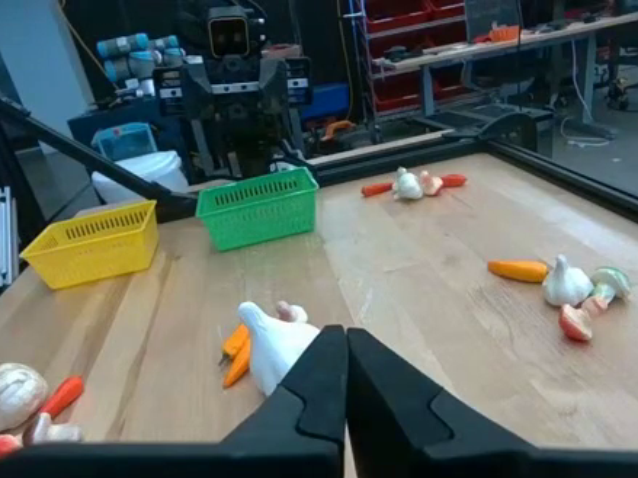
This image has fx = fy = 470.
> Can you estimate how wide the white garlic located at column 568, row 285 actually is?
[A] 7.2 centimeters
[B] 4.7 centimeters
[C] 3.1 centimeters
[C]
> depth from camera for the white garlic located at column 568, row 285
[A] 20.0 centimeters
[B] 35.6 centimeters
[B]
